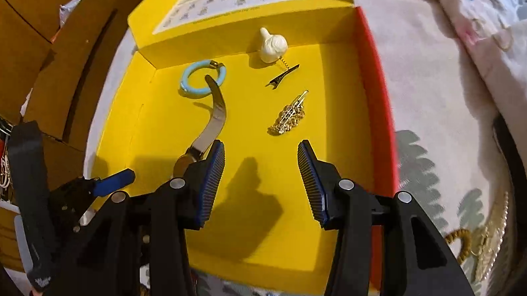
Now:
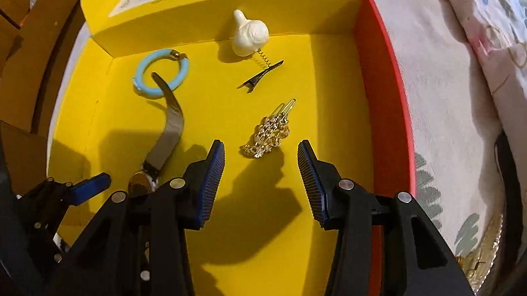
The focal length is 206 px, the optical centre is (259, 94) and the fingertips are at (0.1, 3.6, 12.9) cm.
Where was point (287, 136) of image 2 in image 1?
[303, 118]
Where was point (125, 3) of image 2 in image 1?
[167, 23]
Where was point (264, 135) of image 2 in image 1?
[286, 118]
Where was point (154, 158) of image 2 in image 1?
[199, 143]
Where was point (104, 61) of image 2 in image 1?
[148, 71]
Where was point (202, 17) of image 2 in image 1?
[235, 34]
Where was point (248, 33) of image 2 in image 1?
[271, 45]
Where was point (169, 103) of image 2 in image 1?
[215, 100]
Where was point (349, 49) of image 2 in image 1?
[349, 53]
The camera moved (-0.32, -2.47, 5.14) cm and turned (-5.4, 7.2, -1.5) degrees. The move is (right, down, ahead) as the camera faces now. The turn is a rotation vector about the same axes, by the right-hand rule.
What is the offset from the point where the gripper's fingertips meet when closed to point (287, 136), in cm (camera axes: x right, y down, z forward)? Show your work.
Match in image 1: (303, 118)
Lens distortion: small
Without the rotation = (303, 118) rotated by (5.4, -7.2, 1.5) degrees = (276, 99)
Disparity in y = 99 - 136 = -37 px
Pixels from centre = 99 - 94 = 5 px
Depth = (focal length · move down - pixels from centre · move ahead) / disparity = (206 · (-2.47) - 5 · 5.14) / (-37) = (-508.82 - 25.7) / (-37) = -534.52 / (-37) = 14.4 cm
Right of the camera = (x - centre x) · depth / focal length = (287 - 259) · 14.4 / 206 = 2.0 cm
Down from the camera = (y - centre y) · depth / focal length = (136 - 94) · 14.4 / 206 = 2.9 cm
From the fingertips = (right, down, depth) - fingertips = (2.0, 2.9, 14.4) - (0.1, 3.6, 12.9) = (1.9, -0.7, 1.5) cm
Between the fingers? no
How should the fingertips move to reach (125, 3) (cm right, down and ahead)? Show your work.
Match in image 1: (167, 23)
Lens distortion: too large to triangulate
Estimated depth ≈ 21.6 cm
Right of the camera ≈ -18.1 cm
Down from the camera ≈ -12.4 cm
From the fingertips = (right, down, depth) - fingertips = (-18.1, -12.4, 21.6) - (0.1, 3.6, 12.9) = (-18.2, -16.0, 8.7) cm
Between the fingers? no
